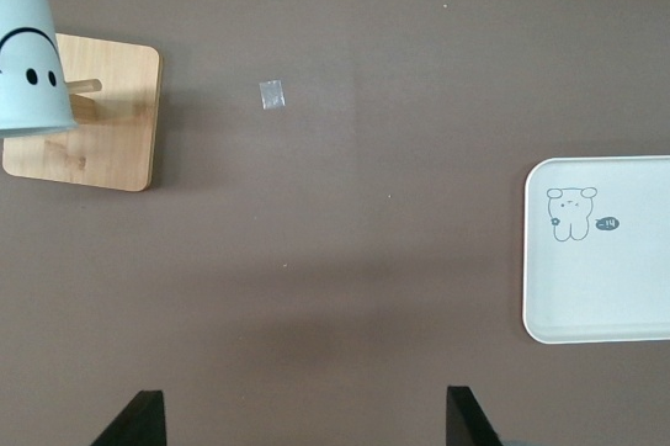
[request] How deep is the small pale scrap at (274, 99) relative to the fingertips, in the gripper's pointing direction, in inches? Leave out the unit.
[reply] 15.2
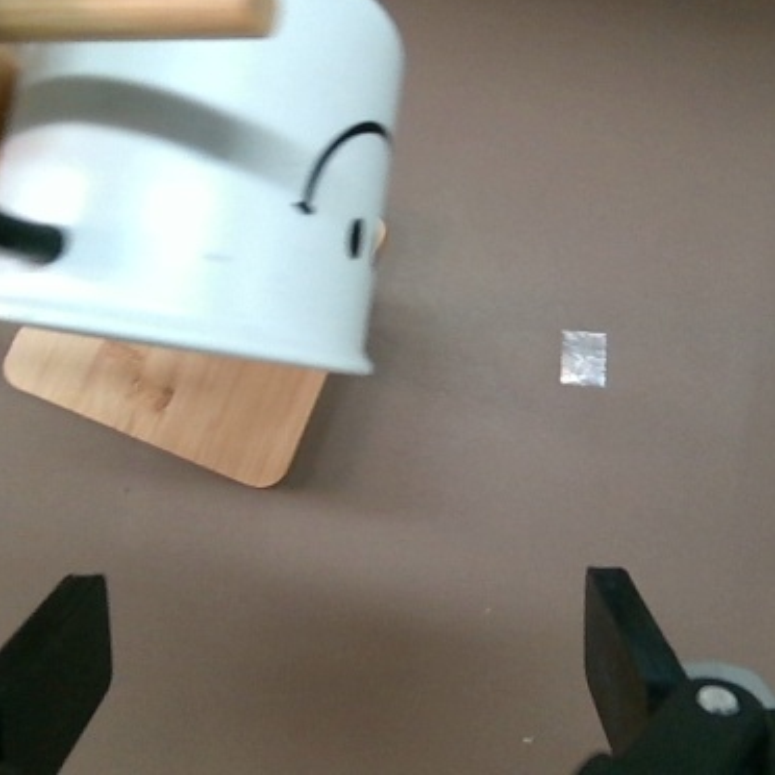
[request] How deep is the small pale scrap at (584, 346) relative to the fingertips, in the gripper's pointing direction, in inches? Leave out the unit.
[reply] 10.9
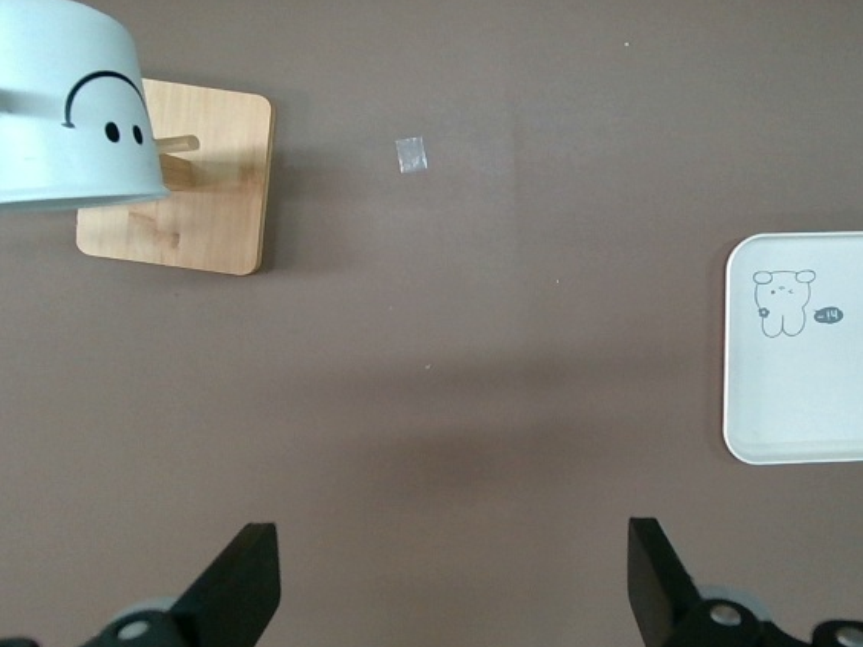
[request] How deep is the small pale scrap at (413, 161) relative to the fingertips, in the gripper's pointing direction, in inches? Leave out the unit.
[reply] 15.2
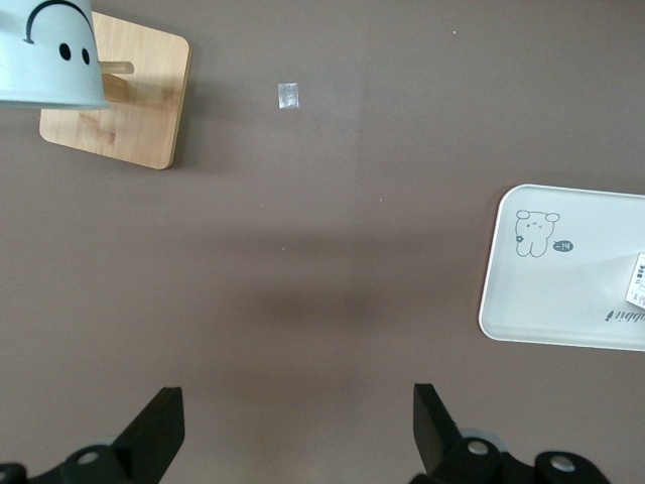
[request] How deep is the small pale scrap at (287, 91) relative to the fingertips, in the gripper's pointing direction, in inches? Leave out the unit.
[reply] 13.3
